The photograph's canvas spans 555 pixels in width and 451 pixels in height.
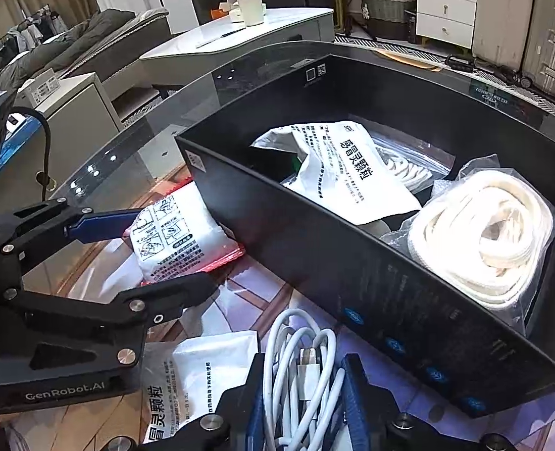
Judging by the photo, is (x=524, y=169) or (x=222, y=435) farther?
(x=524, y=169)

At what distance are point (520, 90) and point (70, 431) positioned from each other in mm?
1895

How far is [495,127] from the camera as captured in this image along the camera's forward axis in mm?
129

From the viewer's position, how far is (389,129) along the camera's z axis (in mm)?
174

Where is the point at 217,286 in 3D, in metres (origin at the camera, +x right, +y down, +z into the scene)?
(-0.031, 0.031, 0.156)

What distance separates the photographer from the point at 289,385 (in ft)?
0.310

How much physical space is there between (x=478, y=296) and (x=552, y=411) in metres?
0.082

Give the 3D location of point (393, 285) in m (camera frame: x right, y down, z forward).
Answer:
(0.033, 0.017, 0.084)

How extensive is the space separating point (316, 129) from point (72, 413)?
0.672ft

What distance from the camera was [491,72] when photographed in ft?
4.098

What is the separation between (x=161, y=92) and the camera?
43.83 inches

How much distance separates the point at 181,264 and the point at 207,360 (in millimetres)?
51

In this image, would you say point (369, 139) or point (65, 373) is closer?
point (65, 373)

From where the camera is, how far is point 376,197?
13.2 centimetres

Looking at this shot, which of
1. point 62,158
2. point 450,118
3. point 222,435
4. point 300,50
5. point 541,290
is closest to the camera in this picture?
point 222,435

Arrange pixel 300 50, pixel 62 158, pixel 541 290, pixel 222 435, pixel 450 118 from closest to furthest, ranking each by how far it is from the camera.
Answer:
pixel 222 435 → pixel 541 290 → pixel 450 118 → pixel 300 50 → pixel 62 158

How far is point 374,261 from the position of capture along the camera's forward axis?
84 mm

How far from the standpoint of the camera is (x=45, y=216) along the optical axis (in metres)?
0.148

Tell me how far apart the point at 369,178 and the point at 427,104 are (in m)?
0.065

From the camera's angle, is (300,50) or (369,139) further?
(300,50)

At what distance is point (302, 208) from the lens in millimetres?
92

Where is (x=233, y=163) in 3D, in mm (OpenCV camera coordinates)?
(-15, -21, 105)

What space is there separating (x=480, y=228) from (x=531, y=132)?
2.71 inches
